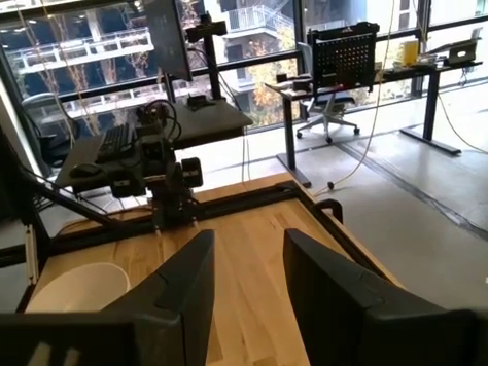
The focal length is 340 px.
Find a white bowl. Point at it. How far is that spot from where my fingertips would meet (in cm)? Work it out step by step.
Where the fingertips would meet: pixel (253, 243), depth ≈ 10.9 cm
White bowl: pixel (90, 286), depth ≈ 53.7 cm
Forward = object depth − fingertip depth = 53.7 − 10.9 = 42.8 cm
Right of the fingertips ≈ -22.1 cm
Down from the fingertips ≈ 14.2 cm
Distance = √(forward² + right² + down²) = √(42.8² + (-22.1)² + 14.2²) = 50.2 cm
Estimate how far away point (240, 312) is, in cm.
64.6
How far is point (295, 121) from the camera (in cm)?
406.2
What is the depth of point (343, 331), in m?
0.066
